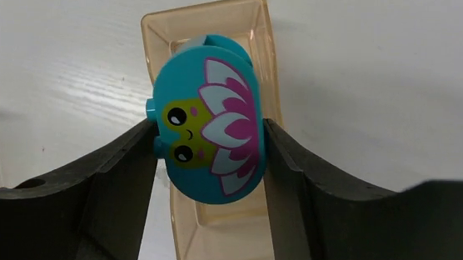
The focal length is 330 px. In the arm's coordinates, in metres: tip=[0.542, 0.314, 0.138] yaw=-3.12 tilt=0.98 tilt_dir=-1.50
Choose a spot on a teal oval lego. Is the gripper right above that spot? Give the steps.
Teal oval lego: at (207, 152)
Going straight down, the gripper lands at: (208, 125)
Error right in the picture ≈ 0.003 m
Error up in the picture ≈ -0.010 m
Picture right, in the arm's axes = (cos(yaw), sin(yaw)) = (cos(-3.12), sin(-3.12)) = (-1.000, -0.022)
Picture up, in the arm's axes = (-sin(yaw), cos(yaw)) = (0.022, -1.000)
Move = error right × picture right + error up × picture up = 0.003 × (-1.000, -0.022) + (-0.010) × (0.022, -1.000) = (-0.003, 0.010) m
Target = tip + move = (0.542, 0.314) + (-0.003, 0.010) = (0.539, 0.324) m
Distance to move = √((-0.003)² + 0.010²) = 0.010 m
Lined up (within 0.02 m)? 0.010 < 0.02, so yes
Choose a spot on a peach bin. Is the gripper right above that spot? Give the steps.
Peach bin: at (222, 236)
Going straight down, the gripper lands at: (208, 125)
Error right in the picture ≈ -0.001 m
Error up in the picture ≈ -0.082 m
Picture right, in the arm's axes = (cos(yaw), sin(yaw)) = (cos(-3.12), sin(-3.12)) = (-1.000, -0.022)
Picture up, in the arm's axes = (-sin(yaw), cos(yaw)) = (0.022, -1.000)
Move = error right × picture right + error up × picture up = -0.001 × (-1.000, -0.022) + (-0.082) × (0.022, -1.000) = (-0.001, 0.082) m
Target = tip + move = (0.542, 0.314) + (-0.001, 0.082) = (0.541, 0.396) m
Distance to move = √((-0.001)² + 0.082²) = 0.082 m
Lined up (within 0.02 m)? 0.082 ≥ 0.02, so no
